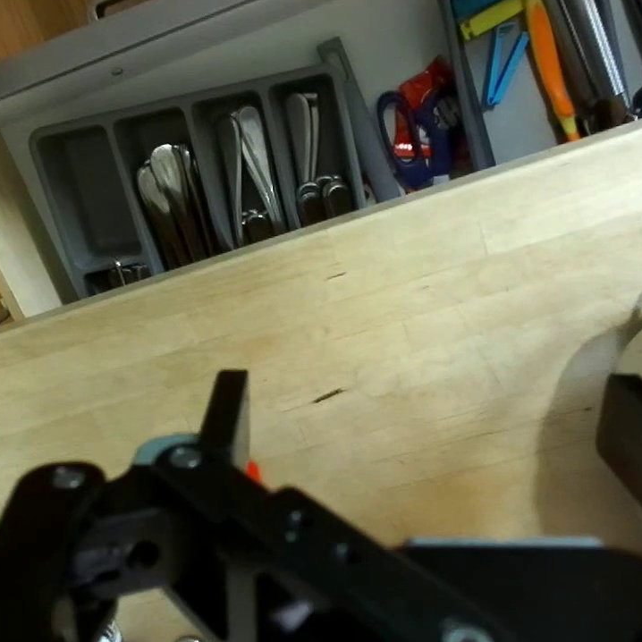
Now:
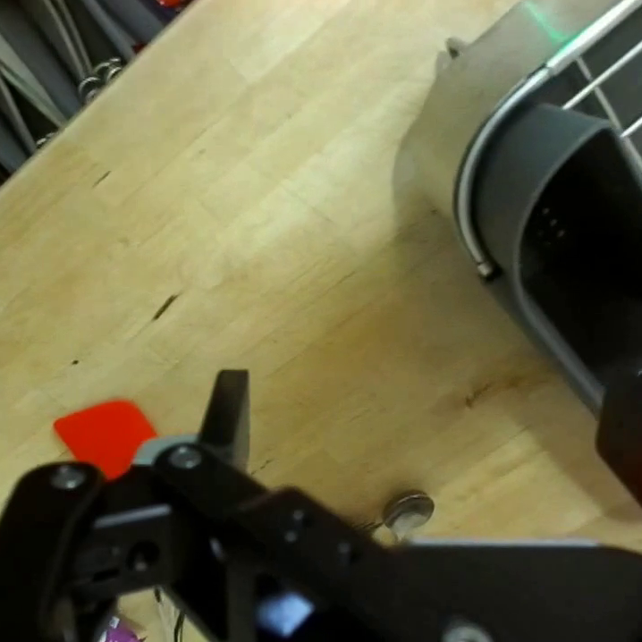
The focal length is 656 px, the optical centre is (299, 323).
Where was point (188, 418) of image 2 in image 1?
hidden
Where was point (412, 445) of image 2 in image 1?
hidden
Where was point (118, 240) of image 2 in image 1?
[322, 327]
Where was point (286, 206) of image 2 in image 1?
[468, 356]
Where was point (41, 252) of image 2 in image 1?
[256, 311]
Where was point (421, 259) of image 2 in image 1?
[556, 444]
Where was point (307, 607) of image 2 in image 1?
on the gripper
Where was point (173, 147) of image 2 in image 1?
[406, 275]
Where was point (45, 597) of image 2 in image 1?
on the gripper
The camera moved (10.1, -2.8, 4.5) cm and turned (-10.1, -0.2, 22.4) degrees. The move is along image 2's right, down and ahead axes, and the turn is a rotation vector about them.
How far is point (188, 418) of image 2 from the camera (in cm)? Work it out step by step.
In image 1: hidden, so can't triangulate
Depth by eye ≈ 42.7 cm
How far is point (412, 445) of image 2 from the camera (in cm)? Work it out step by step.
In image 1: hidden, so can't triangulate
Depth by eye ≈ 45.8 cm
